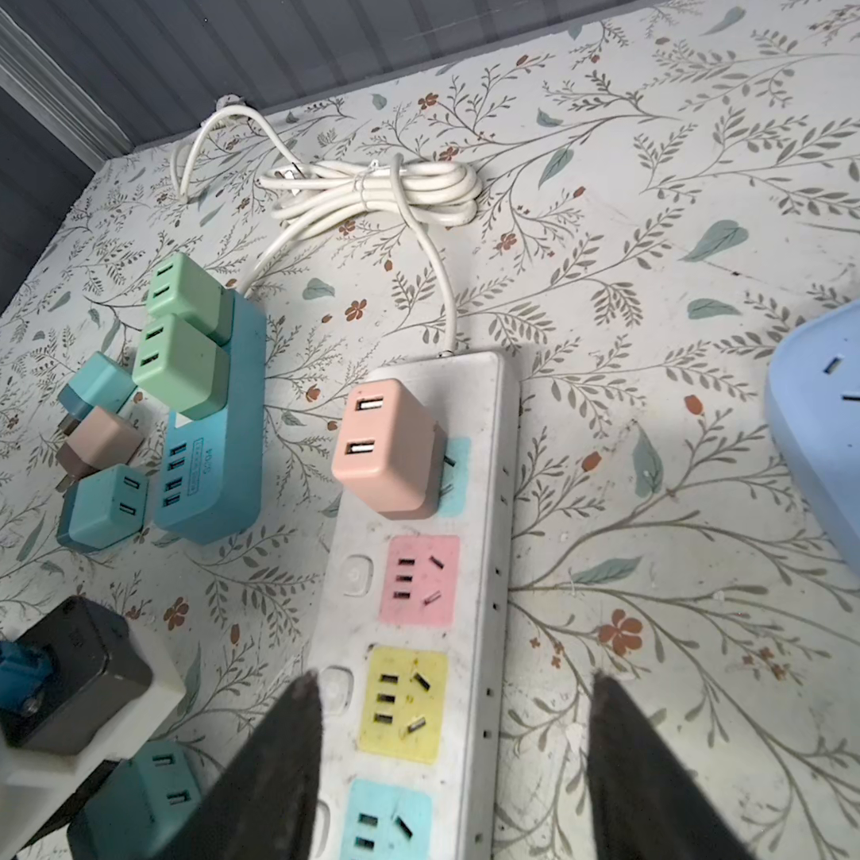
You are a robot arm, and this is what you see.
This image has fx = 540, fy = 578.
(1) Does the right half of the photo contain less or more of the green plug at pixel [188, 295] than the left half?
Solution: Less
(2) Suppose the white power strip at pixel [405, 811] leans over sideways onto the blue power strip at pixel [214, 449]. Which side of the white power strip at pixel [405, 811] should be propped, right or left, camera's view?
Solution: Left
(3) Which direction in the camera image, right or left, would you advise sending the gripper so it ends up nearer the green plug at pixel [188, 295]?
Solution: Left
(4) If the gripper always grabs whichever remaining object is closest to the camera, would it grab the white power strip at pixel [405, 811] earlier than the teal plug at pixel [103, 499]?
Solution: Yes
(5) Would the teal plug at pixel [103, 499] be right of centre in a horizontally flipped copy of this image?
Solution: Yes
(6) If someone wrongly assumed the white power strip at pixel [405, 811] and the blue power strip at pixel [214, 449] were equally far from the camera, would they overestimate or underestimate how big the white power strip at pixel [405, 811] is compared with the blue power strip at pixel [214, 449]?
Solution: Overestimate
